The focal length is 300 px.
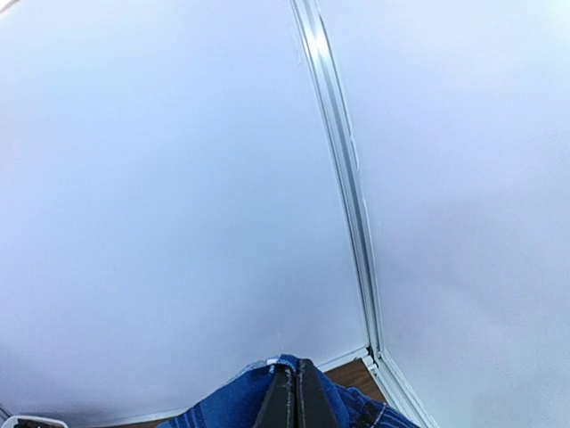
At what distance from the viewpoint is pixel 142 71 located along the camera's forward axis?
39.3 centimetres

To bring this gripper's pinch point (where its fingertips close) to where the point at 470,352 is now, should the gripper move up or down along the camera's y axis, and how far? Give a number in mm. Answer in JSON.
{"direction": "down", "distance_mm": 121}

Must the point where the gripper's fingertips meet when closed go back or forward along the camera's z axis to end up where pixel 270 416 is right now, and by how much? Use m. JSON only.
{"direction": "back", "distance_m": 0.032}

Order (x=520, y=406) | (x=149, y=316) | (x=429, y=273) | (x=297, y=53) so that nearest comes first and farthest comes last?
(x=520, y=406), (x=429, y=273), (x=297, y=53), (x=149, y=316)

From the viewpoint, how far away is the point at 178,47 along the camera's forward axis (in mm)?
395

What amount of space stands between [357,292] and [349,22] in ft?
1.688

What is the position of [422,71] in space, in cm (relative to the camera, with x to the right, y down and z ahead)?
(12.8, -13.5, 25.0)

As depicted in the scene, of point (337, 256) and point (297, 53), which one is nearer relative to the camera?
point (297, 53)

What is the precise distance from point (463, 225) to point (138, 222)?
18.69 inches

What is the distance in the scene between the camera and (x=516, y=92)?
6.21 inches

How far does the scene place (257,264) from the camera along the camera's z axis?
0.547m

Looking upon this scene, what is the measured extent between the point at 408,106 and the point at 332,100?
0.176 meters

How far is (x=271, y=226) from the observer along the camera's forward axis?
0.528m

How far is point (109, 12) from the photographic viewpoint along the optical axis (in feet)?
1.128

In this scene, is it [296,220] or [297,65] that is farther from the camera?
[296,220]

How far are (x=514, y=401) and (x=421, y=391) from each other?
304 mm

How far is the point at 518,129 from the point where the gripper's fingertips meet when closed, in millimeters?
213

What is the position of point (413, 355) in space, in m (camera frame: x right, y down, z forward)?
(0.234, 0.269, 0.492)

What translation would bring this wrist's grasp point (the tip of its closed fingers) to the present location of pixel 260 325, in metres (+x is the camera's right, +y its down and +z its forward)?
(-0.061, 0.180, 0.502)

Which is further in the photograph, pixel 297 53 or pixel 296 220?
pixel 296 220

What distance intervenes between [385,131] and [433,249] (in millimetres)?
161

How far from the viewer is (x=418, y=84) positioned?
0.865 feet

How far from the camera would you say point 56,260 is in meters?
0.449

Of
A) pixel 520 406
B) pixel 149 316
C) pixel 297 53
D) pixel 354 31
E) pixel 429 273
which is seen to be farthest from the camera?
pixel 149 316

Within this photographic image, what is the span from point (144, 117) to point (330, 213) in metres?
0.359

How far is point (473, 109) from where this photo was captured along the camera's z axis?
20.7 cm

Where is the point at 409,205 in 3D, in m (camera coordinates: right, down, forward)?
(0.155, -0.009, 0.369)
